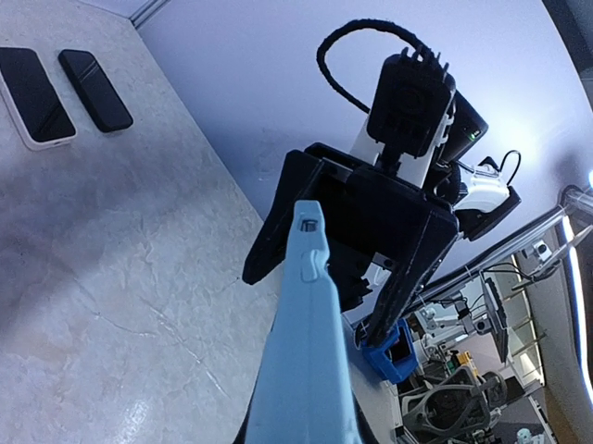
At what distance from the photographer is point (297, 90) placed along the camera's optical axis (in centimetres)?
70.0

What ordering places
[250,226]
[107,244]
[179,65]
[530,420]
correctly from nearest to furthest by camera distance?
[107,244] → [250,226] → [179,65] → [530,420]

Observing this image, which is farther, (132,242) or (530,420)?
(530,420)

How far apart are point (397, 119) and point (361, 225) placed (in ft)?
0.229

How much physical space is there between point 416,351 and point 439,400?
3.447ft

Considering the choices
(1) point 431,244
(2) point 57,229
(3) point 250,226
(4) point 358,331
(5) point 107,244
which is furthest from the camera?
(4) point 358,331

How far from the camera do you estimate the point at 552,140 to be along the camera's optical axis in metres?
0.656

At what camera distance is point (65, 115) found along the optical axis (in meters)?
0.296

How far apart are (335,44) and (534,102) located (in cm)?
51.8

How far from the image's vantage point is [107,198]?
32.8 cm

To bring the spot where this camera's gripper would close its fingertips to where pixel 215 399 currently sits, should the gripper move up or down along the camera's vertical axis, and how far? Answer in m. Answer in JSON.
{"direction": "down", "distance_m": 0.140}

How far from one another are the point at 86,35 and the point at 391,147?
0.558 meters

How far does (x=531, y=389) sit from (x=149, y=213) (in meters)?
4.037

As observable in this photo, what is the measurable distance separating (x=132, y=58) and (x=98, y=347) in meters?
0.555

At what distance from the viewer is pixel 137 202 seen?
375mm

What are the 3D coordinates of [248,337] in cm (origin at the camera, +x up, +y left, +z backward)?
(-16.0, 6.8, -43.6)

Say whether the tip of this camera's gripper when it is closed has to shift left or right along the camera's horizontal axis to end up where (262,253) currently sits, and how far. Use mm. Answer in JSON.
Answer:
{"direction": "left", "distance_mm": 19}

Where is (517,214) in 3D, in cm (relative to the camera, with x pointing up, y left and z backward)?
(2.3, -58.2, -73.3)

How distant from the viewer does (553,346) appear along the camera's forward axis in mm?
3951

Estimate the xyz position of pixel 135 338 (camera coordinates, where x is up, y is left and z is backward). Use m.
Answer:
(-0.108, 0.152, -0.268)

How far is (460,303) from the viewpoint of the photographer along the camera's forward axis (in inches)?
32.16

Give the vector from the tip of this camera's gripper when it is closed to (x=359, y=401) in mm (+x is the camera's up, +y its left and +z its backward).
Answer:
(-337, -134, -534)

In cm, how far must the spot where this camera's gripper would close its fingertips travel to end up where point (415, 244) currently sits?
9.9

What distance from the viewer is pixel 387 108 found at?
6.04 inches

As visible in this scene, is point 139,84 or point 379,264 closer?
point 379,264

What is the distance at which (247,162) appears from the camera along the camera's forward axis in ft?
2.506
